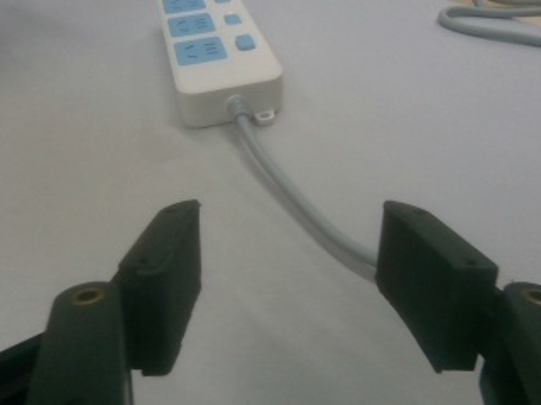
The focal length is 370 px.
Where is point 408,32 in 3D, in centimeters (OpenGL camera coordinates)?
(12.3, 15.3, -33.3)

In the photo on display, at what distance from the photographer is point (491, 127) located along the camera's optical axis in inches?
9.82

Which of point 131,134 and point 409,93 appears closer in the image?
point 131,134

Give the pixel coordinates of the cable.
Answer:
(281, 181)

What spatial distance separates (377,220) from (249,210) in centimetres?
7.1

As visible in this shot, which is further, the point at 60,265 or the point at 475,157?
the point at 475,157

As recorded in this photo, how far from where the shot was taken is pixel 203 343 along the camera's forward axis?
0.523 ft

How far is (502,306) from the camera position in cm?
6.8

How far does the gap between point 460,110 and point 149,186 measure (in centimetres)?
21.7

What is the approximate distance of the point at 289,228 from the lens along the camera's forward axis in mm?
198

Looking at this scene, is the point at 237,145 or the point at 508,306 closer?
the point at 508,306

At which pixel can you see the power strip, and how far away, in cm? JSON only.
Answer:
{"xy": [213, 58], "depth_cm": 25.1}

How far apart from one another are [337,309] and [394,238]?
8.8cm

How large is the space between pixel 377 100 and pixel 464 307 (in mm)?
223

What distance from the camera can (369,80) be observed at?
11.25 inches

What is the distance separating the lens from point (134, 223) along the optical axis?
20.0 cm

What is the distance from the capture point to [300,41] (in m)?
0.324

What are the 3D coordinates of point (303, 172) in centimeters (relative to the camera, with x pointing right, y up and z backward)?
(2.0, 1.8, -22.3)

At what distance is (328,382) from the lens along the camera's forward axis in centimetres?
15.0
